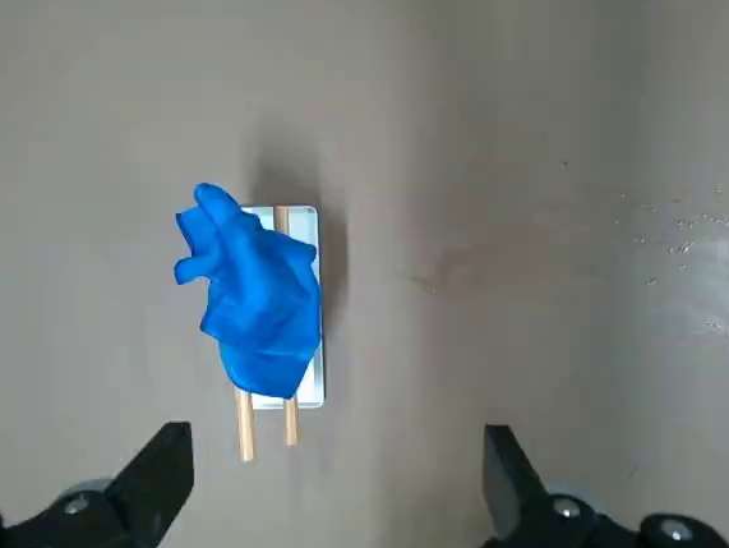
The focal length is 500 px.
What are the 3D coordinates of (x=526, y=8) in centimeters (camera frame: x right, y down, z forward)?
(18.2, -29.9, 55.0)

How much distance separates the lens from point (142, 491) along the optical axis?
11.4 centimetres

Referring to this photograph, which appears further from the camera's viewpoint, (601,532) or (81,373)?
(81,373)

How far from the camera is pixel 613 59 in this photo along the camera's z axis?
55.8 cm

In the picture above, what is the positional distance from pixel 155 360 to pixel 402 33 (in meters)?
0.476

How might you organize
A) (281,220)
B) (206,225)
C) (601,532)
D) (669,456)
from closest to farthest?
1. (601,532)
2. (206,225)
3. (281,220)
4. (669,456)

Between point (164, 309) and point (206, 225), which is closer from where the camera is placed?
point (206, 225)

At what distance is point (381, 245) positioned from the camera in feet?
1.901

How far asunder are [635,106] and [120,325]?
652 millimetres

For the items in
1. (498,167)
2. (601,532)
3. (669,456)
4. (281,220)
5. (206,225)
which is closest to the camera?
(601,532)

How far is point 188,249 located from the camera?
0.576 m

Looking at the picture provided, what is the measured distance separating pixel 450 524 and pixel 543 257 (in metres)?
0.351

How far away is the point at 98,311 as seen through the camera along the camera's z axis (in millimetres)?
582

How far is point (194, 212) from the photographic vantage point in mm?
403

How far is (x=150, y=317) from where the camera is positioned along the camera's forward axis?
58.4 cm

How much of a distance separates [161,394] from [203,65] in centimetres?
38.5

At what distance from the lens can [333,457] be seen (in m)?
0.607

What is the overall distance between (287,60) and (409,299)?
305mm

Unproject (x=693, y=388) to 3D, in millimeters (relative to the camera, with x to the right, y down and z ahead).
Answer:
(405, 141, 602)

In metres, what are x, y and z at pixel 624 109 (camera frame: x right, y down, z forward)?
(0.300, -0.190, 0.564)

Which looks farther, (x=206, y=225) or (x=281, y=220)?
(x=281, y=220)

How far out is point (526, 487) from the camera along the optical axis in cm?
10.6

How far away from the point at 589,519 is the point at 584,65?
1.917 feet
